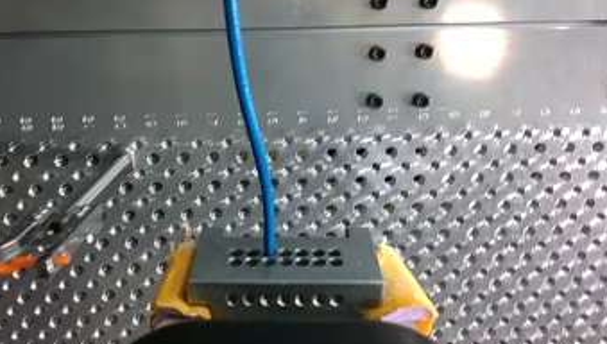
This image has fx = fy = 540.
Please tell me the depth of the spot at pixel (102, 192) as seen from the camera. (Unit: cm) 36.1 centimeters.
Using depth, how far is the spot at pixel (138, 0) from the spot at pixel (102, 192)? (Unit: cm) 12.8 centimeters.
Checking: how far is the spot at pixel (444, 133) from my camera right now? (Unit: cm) 36.6 centimeters.
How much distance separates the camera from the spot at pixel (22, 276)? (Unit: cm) 37.4 centimeters.
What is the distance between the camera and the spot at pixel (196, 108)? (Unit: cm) 35.0 centimeters.
